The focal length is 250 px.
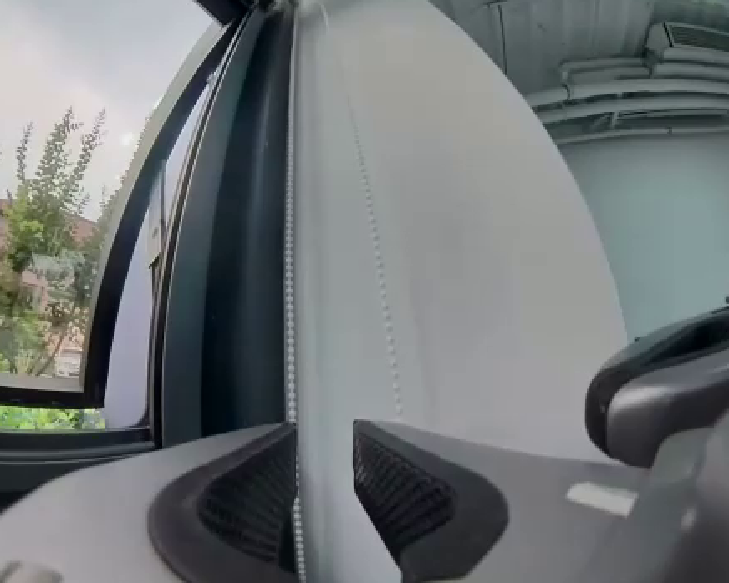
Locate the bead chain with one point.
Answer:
[290, 296]

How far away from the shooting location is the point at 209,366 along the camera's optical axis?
16.6 centimetres

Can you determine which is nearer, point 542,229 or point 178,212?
point 542,229

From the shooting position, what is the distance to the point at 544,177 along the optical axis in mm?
146

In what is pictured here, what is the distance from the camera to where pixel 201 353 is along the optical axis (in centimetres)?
15.7

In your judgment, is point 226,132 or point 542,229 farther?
point 226,132

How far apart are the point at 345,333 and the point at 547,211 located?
15.6cm

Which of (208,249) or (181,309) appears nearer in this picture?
(181,309)

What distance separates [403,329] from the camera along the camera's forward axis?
16.3cm

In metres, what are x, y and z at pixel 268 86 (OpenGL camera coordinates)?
(-0.113, 0.266, -0.257)

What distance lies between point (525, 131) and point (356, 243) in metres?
0.153

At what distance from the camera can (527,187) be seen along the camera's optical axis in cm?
15.0

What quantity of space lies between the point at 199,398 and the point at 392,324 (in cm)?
14.6

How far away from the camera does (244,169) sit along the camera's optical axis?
213 mm

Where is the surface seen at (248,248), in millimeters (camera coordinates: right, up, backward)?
(-92, 36, -188)

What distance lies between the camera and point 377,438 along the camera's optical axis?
3.51 inches

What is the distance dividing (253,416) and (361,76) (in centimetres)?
35.7

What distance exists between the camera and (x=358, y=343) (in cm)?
17.3
